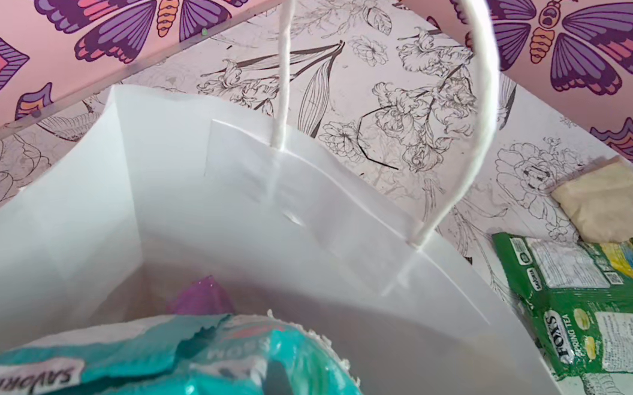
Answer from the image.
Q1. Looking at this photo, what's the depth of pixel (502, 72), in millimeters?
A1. 714

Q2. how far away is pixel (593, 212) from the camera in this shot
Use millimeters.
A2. 529

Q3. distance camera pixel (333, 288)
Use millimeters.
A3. 206

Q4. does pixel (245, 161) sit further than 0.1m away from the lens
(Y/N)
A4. Y

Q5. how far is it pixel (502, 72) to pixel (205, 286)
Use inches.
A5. 25.9

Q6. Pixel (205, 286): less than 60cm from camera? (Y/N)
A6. Y

